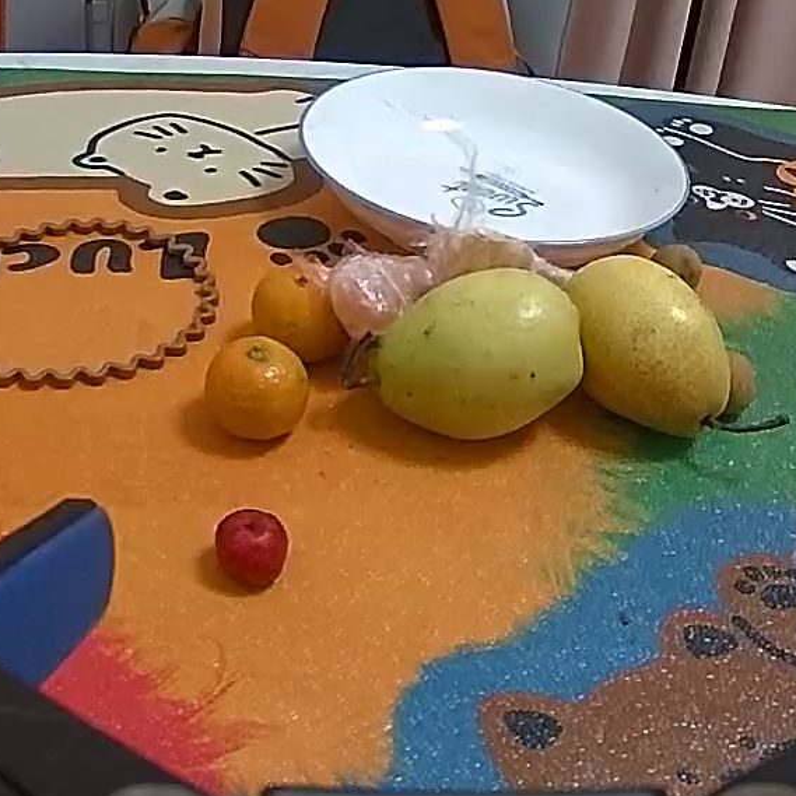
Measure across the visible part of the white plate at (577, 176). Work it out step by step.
Real span ≈ 20.3 cm
Edges: (302, 139), (687, 185)
Span in pixels = sqrt((687 - 302)^2 + (185 - 139)^2) = 388 px
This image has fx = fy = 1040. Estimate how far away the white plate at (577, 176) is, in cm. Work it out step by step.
Distance = focal length * real span / span in pixels = 1040 * 20.3 / 388 = 54.4 cm
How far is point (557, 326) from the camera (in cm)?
39.0
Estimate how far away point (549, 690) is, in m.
0.31
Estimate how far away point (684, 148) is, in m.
0.68
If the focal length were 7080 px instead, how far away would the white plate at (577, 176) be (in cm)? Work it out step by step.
Distance = focal length * real span / span in pixels = 7080 * 20.3 / 388 = 370.4 cm
